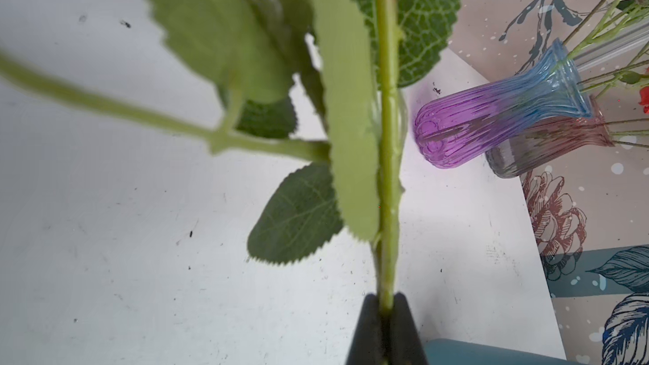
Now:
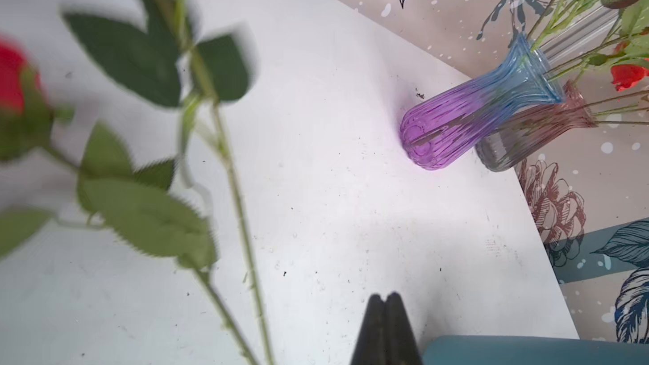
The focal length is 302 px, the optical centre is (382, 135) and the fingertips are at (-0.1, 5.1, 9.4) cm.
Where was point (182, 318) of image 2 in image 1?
[181, 293]
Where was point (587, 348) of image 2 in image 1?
out of view
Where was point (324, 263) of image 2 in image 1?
[329, 251]
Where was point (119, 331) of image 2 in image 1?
[115, 299]
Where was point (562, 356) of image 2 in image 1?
out of view
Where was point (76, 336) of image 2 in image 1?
[71, 299]
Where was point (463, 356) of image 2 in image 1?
[462, 364]
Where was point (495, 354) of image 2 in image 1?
out of view
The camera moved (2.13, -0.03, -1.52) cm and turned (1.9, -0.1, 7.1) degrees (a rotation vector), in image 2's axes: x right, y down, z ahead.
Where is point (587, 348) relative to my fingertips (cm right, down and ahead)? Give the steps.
In image 1: out of view, so can't triangulate
Estimated depth ≈ 24.3 cm
Right of the camera ≈ 16.6 cm
Down from the camera ≈ 16.1 cm
From the fingertips = (right, down, depth) − fingertips = (16.6, 16.1, 24.3) − (-0.1, 5.1, 9.4) = (16.7, 11.0, 14.9) cm
Between the fingers? no
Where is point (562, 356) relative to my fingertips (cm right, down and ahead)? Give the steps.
In image 1: out of view, so can't triangulate
Estimated depth ≈ 24.5 cm
Right of the camera ≈ 14.7 cm
Down from the camera ≈ 16.8 cm
From the fingertips = (right, down, depth) − fingertips = (14.7, 16.8, 24.5) − (-0.1, 5.1, 9.4) = (14.8, 11.7, 15.1) cm
Between the fingers? no
